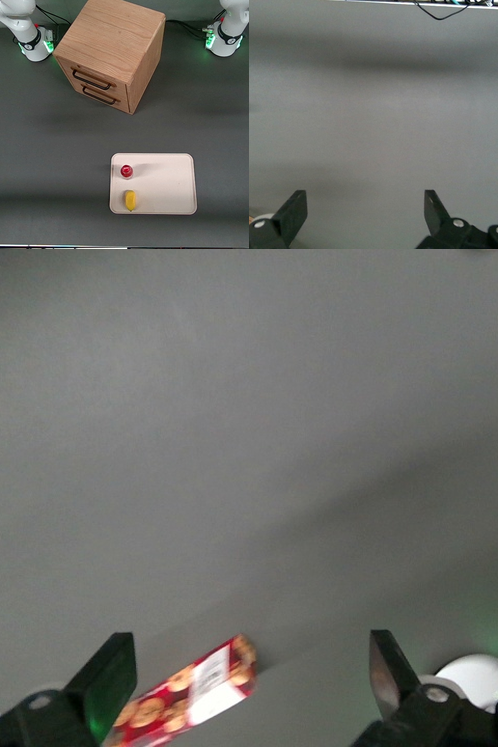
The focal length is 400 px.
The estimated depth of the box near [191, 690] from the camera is 58 centimeters.
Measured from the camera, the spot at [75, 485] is 56 centimeters away.
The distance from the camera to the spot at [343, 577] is 59 centimeters.
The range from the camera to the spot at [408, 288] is 48 centimeters.
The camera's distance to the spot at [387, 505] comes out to 56 centimeters.
